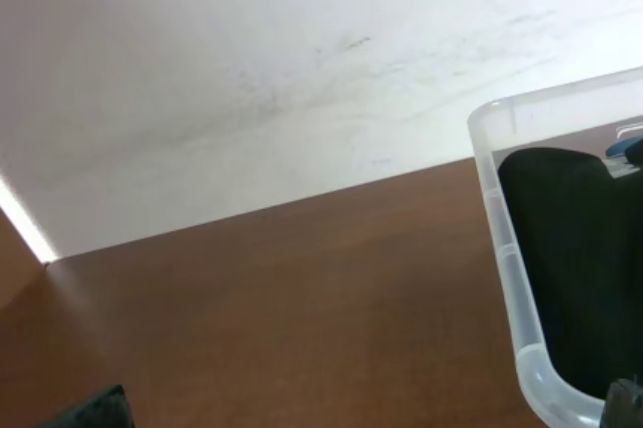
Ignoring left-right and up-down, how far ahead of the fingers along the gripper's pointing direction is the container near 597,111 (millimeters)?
273 mm

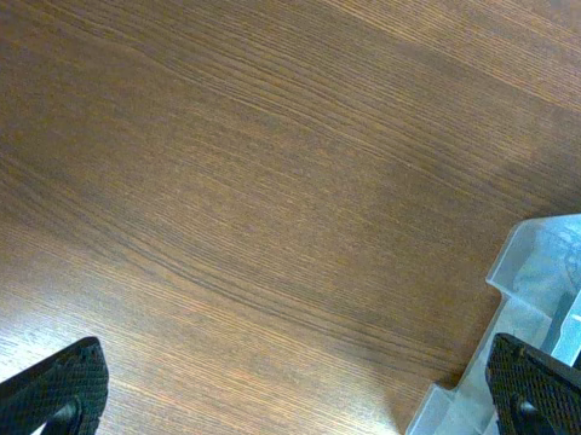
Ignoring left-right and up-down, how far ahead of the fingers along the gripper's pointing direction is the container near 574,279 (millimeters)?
128 mm

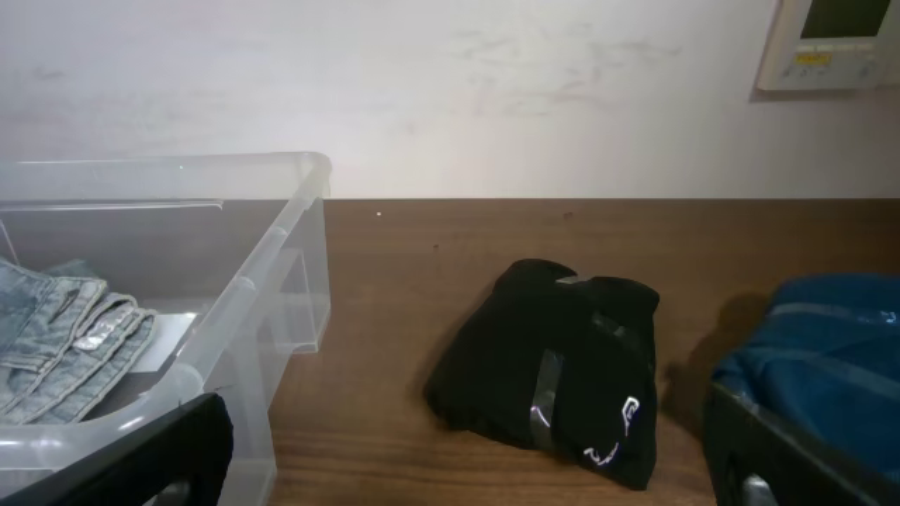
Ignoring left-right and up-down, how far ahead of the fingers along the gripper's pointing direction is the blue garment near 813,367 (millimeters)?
143 mm

